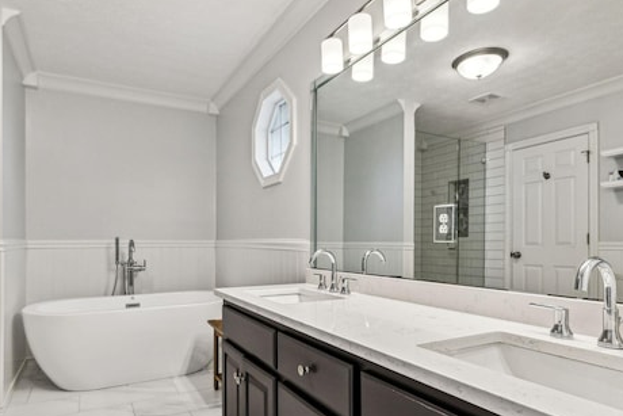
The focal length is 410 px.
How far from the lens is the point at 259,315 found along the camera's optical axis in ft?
5.22

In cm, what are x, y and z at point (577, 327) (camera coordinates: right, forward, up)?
(72, 116, -33)

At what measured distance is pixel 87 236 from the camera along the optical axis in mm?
3685

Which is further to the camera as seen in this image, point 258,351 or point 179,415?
point 179,415

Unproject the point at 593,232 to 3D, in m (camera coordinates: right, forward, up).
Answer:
(0.75, 1.15, -0.07)

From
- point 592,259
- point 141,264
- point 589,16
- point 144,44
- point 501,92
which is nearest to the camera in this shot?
point 592,259

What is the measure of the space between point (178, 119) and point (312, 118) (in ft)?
7.06

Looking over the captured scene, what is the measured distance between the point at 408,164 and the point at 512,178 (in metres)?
0.57

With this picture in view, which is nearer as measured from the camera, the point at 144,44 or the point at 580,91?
the point at 580,91

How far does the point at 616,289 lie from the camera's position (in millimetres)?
1070

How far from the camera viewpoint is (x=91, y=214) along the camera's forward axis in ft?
12.2

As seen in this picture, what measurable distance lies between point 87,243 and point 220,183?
1384 millimetres

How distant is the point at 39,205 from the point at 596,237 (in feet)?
12.8

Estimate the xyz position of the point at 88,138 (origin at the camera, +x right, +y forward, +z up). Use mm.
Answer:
(-2063, 3721, 635)

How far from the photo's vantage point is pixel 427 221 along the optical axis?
1734mm

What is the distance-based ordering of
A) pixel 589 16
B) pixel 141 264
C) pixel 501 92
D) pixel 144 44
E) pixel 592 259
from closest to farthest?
pixel 592 259, pixel 589 16, pixel 501 92, pixel 144 44, pixel 141 264

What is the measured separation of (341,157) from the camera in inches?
93.6

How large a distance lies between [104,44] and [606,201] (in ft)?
10.5

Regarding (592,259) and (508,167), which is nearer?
(592,259)

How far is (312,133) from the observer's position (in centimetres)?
255

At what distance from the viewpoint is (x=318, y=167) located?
2.53 metres

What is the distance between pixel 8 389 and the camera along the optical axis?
2.53m

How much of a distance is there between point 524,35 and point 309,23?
1566 mm
